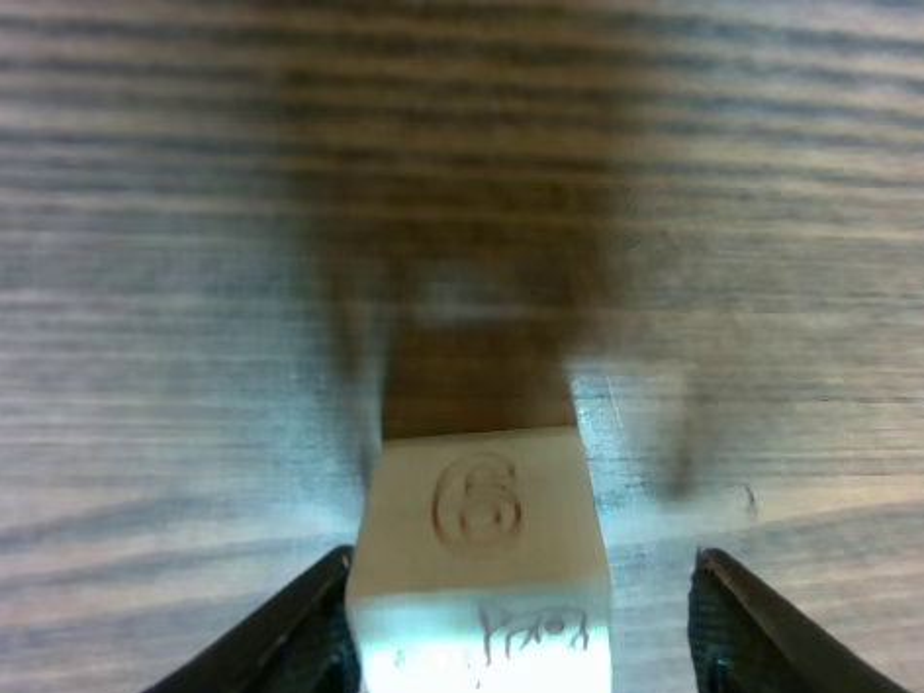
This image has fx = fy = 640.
From the wrist camera view, how far is the pale block from the fingertips? Round it. roughly 2 centimeters
